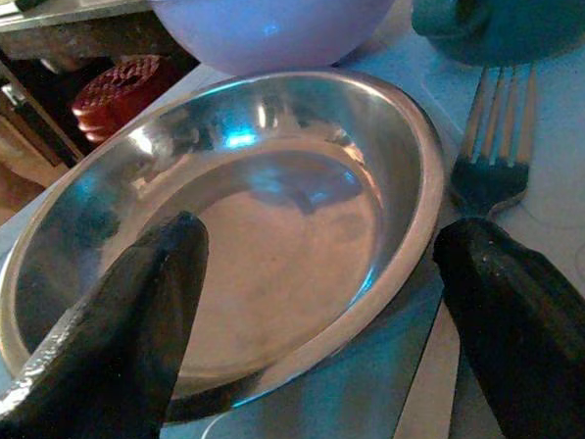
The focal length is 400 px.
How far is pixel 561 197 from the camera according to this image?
4.79 inches

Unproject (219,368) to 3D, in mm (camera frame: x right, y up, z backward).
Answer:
(-23, -46, -122)

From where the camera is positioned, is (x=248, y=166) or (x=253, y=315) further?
(x=248, y=166)

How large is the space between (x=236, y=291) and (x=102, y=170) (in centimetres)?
9.2

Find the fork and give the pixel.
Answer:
(488, 164)

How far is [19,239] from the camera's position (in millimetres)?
152

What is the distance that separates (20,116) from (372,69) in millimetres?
1191

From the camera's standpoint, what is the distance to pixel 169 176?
0.647 ft

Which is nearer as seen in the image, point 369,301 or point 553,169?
point 369,301

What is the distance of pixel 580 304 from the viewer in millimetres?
63

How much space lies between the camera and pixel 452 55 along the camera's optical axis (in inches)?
7.16

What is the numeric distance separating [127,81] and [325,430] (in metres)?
1.08

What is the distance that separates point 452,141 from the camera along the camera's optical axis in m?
0.16

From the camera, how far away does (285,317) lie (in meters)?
0.13

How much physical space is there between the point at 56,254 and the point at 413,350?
5.48 inches

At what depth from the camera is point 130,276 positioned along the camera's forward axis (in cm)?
6.8

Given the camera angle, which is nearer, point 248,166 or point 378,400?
point 378,400

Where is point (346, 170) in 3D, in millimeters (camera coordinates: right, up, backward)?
(22, 20, -161)
